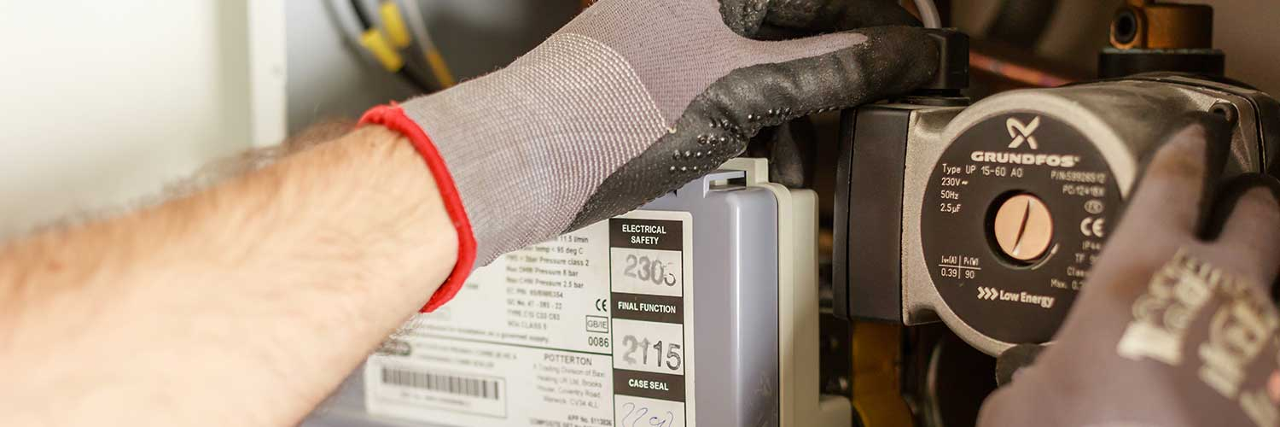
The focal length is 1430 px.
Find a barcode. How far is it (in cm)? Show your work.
Location: (442, 383)
Edge pixels: (383, 375), (498, 391)
Size in pixels = √((498 - 383)² + (391 - 375)²) = 116 px
Actual size ≈ 5.4 cm
Depth = focal length · actual size / size in pixels = 1430 · 5.4 / 116 = 66.6 cm
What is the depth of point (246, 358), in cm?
47.1
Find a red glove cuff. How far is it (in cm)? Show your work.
Location: (447, 195)
Edge pixels: (393, 102), (465, 280)
Size in pixels = √((465 - 393)² + (280 - 102)²) = 192 px
Actual size ≈ 6.8 cm
Depth = focal length · actual size / size in pixels = 1430 · 6.8 / 192 = 50.6 cm
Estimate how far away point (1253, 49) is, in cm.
71.5
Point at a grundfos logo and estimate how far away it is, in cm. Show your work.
Location: (1024, 140)
Edge pixels: (973, 151), (1079, 156)
Size in pixels = √((1079 - 973)² + (156 - 151)²) = 106 px
Actual size ≈ 3.8 cm
Depth = focal length · actual size / size in pixels = 1430 · 3.8 / 106 = 51.3 cm
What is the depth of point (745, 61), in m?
0.557
